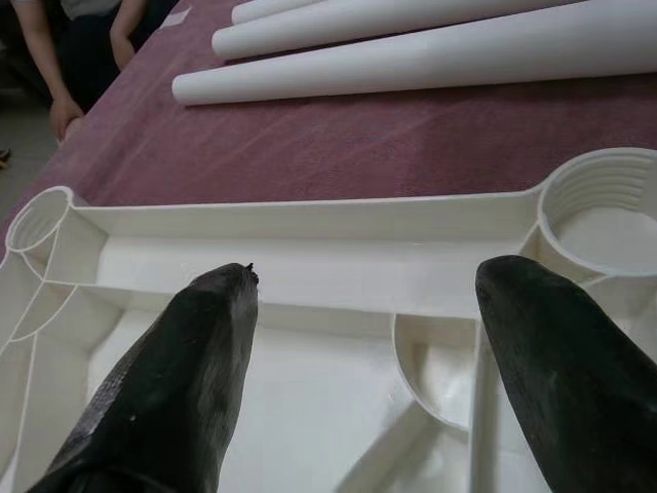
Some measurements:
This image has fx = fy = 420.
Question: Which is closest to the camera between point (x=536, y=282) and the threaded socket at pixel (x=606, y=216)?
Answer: Point (x=536, y=282) is closer.

